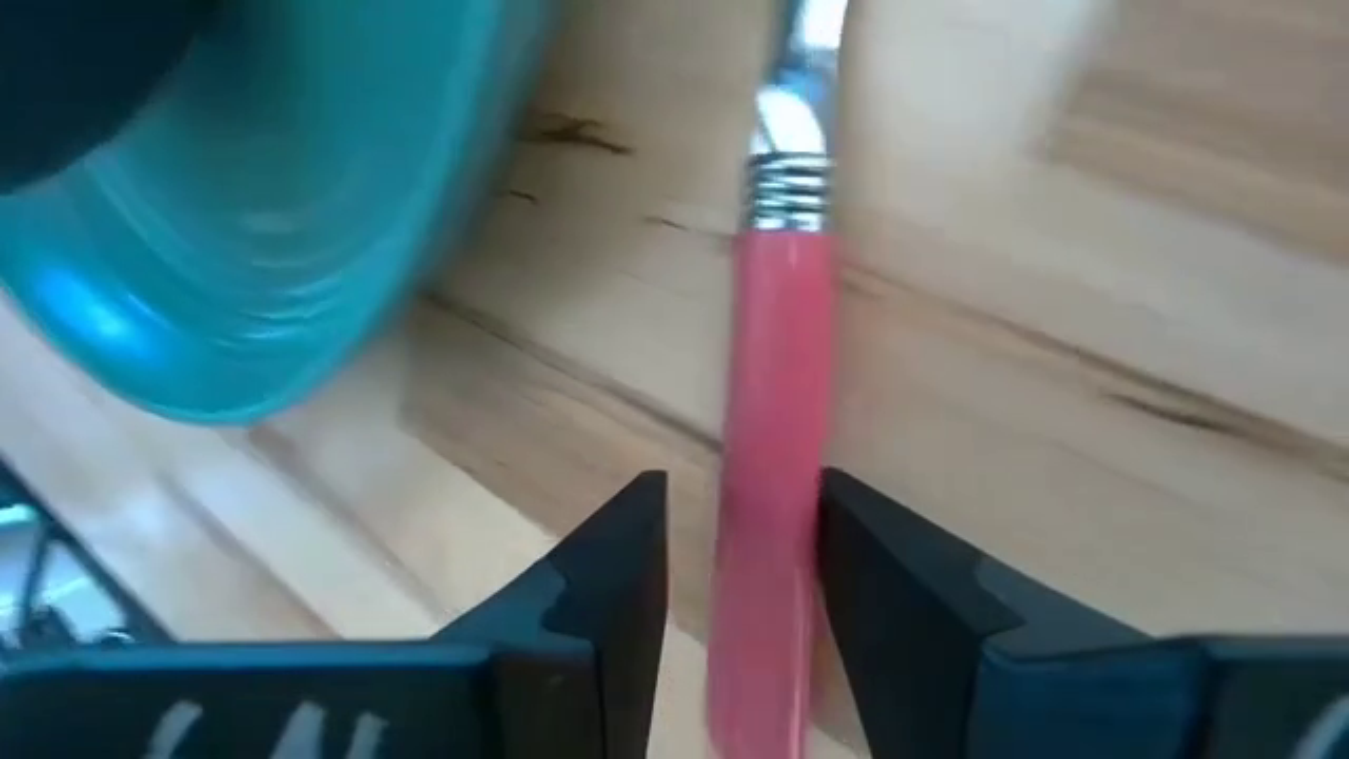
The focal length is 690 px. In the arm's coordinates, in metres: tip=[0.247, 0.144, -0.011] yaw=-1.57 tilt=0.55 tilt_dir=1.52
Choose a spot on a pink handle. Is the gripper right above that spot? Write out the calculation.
Pink handle: pixel (770, 422)
Where the gripper would land: (749, 499)
Gap right in the picture ≈ 0.007 m
Gap up in the picture ≈ 0.018 m
Picture right, in the arm's axes = (cos(yaw), sin(yaw)) = (cos(-1.57), sin(-1.57)) = (0.001, -1.000)
Picture up, in the arm's axes = (-sin(yaw), cos(yaw)) = (1.000, 0.001)
Move = gap right · picture right + gap up · picture up = 0.007 · (0.001, -1.000) + 0.018 · (1.000, 0.001) = (0.018, -0.007) m
Goal = tip + move = (0.247, 0.144) + (0.018, -0.007) = (0.265, 0.137) m
Length of the move = √(0.018² + (-0.007)²) = 0.019 m
Lined up (within 0.02 m)? 0.019 < 0.02, so yes
